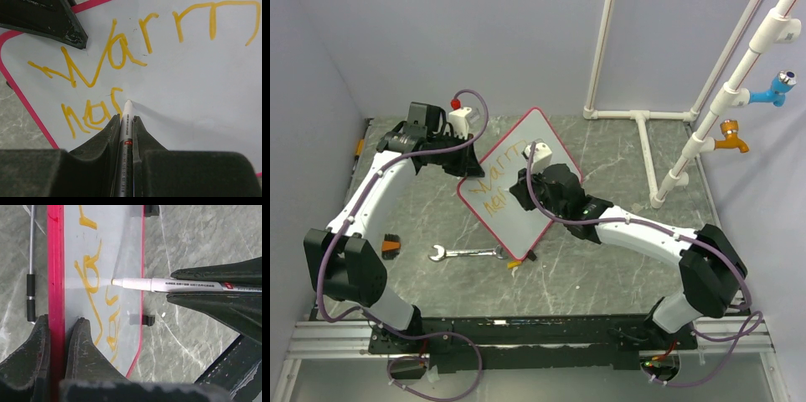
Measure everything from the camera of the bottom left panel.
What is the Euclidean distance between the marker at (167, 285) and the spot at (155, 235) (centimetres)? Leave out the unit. 23.6
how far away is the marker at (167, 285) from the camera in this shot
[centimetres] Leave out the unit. 19.8
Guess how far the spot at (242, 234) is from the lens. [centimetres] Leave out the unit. 51.0
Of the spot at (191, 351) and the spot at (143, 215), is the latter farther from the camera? No.
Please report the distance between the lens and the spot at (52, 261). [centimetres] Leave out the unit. 11.5
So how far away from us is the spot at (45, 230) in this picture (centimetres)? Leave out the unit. 32.9
